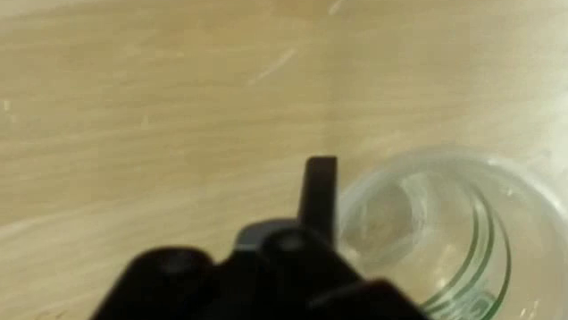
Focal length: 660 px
The spot at pixel <522, 248> is how far from the camera? In mm, please. Number only.
300
i need the depth for the spot at pixel <95, 36>
In mm, please. Number only.
302
If I'm looking through this camera, how far away is the spot at pixel <431, 11>? In mm, please. Number only.
307
Taking depth into account, what's the distance between the spot at pixel <36, 241> and the spot at pixel <337, 42>? In mm, please. Number only.
162
I'd like to know the distance between the spot at pixel <408, 261> and the spot at pixel <184, 137>. In mm, please. Number only.
117
